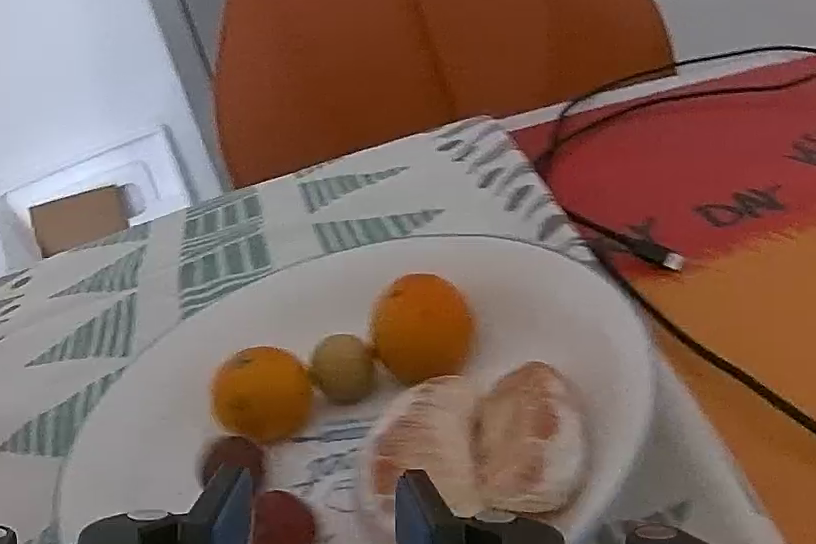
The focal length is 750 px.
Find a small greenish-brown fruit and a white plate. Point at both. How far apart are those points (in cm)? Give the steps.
Small greenish-brown fruit: at (339, 363), depth ≈ 28.5 cm
White plate: at (539, 305), depth ≈ 26.8 cm
Gap across the image ≈ 7.7 cm
Depth gap = 28.5 - 26.8 = 1.7 cm
Total distance = √(gap across the image² + depth gap²) = √(7.7² + 1.7²) = 7.9 cm
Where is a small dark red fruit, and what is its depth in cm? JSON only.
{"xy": [284, 526], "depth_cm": 22.3}
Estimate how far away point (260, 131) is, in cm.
71.5
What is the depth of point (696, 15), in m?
1.01
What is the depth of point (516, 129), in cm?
51.2
